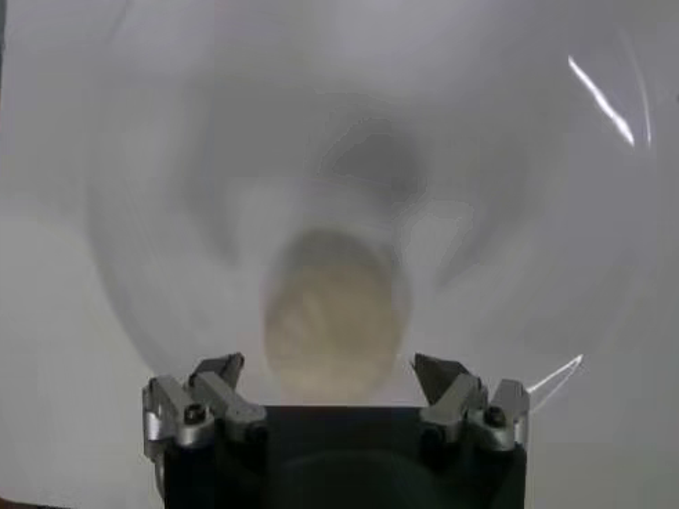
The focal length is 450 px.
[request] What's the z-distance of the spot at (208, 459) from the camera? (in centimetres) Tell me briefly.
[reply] Looks like 13 centimeters.
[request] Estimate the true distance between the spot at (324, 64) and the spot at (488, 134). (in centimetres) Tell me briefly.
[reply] Around 11 centimeters, point to point.
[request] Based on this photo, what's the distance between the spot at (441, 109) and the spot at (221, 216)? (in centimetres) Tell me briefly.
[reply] I get 14 centimeters.
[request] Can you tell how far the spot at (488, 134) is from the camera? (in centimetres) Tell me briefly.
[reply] The spot at (488, 134) sits about 28 centimeters away.
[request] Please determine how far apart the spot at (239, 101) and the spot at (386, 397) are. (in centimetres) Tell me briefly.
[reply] Roughly 20 centimeters in a straight line.
